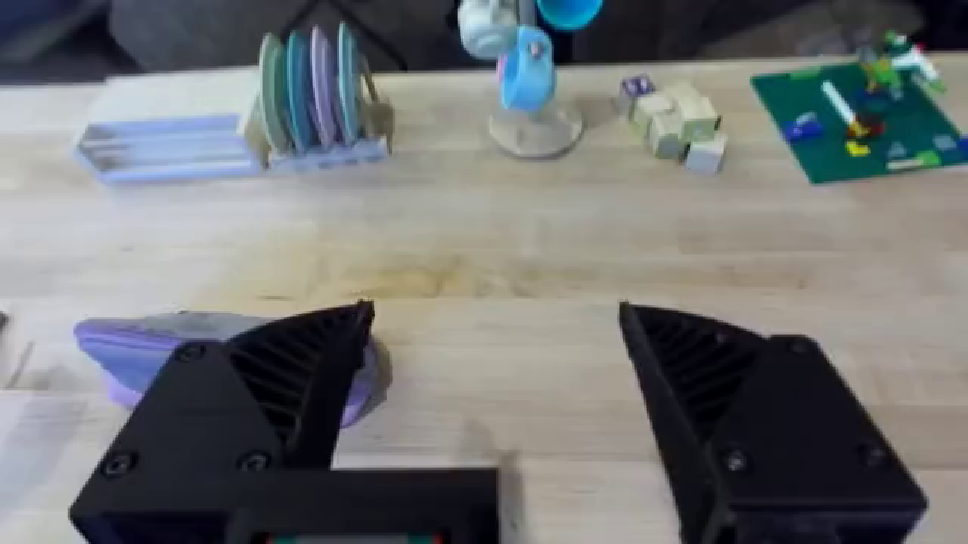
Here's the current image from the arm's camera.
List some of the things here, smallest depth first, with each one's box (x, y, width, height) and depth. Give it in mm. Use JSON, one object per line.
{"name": "blue cup", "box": [501, 26, 54, 86], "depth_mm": 479}
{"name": "wooden block", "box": [676, 97, 45, 45], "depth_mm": 506}
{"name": "pastel plate", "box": [310, 27, 29, 121], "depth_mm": 513}
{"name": "pastel plate", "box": [286, 32, 27, 122], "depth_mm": 513}
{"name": "pastel plate", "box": [259, 33, 31, 121], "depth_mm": 516}
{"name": "pastel plate", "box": [337, 23, 23, 122], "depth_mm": 519}
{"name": "lego brick", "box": [684, 133, 44, 41], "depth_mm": 529}
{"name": "wooden block", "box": [649, 110, 35, 49], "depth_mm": 539}
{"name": "lego brick", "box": [845, 141, 26, 16], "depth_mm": 539}
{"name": "lego brick", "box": [782, 112, 42, 30], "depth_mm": 547}
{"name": "green lego baseplate", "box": [752, 63, 216, 121], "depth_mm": 550}
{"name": "wooden block", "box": [631, 92, 42, 46], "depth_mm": 561}
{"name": "lego brick", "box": [617, 74, 39, 44], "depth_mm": 580}
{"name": "mug stand", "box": [489, 103, 95, 56], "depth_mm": 582}

